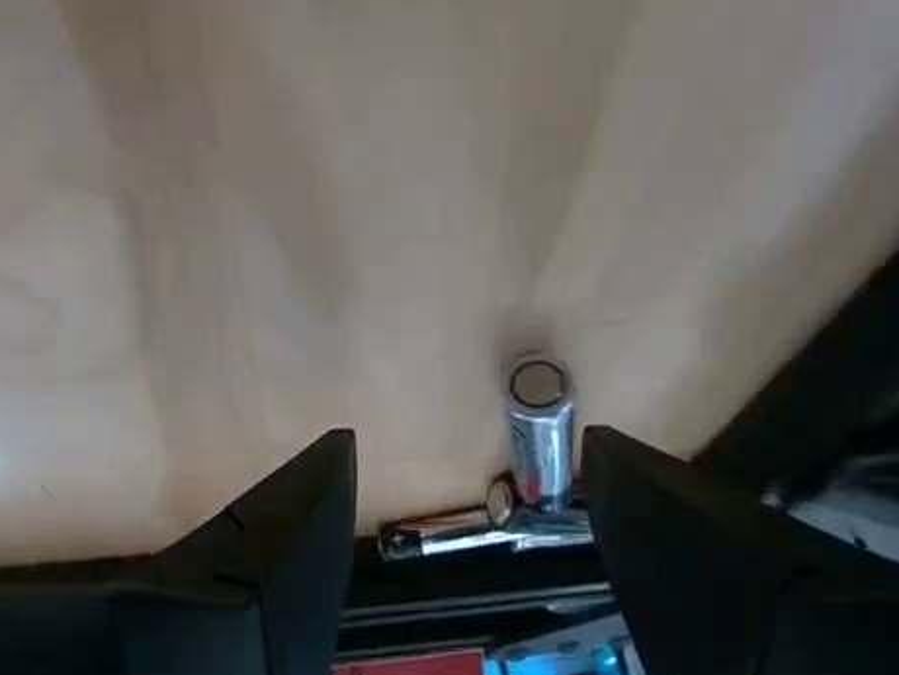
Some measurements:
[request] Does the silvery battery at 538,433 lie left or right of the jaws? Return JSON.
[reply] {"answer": "right"}
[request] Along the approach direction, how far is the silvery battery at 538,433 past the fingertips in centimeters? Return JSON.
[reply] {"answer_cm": 1.1}
